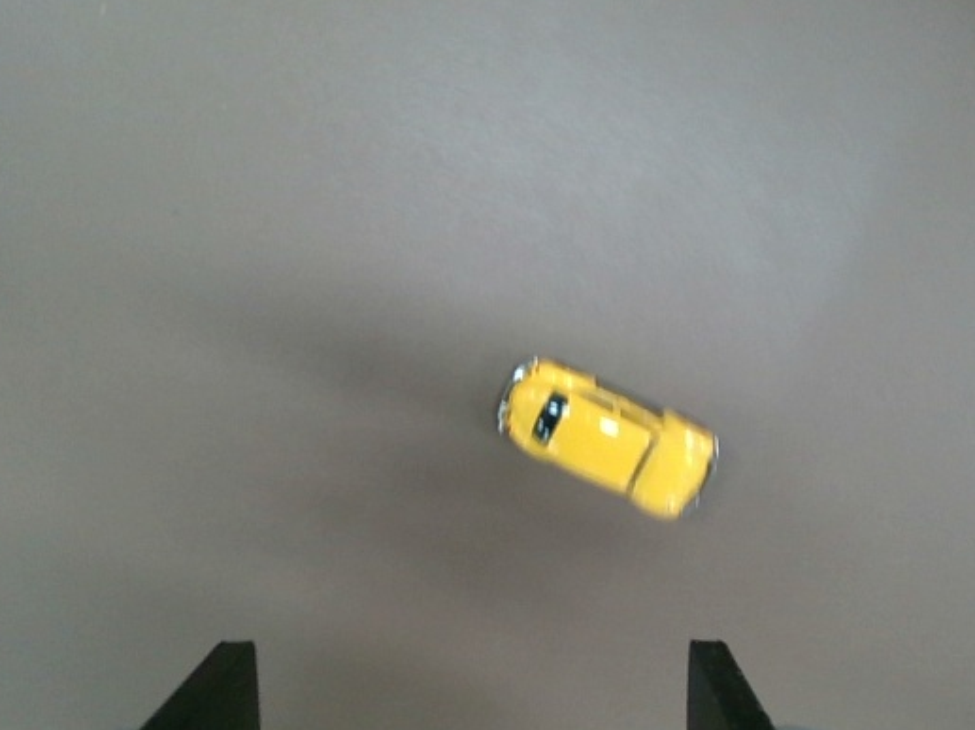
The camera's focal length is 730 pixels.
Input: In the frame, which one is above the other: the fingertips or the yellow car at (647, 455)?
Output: The yellow car at (647, 455).
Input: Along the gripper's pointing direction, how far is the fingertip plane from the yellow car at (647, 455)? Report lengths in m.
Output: Around 0.189 meters.
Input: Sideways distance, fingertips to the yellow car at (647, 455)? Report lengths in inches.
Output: 2.8 inches right.
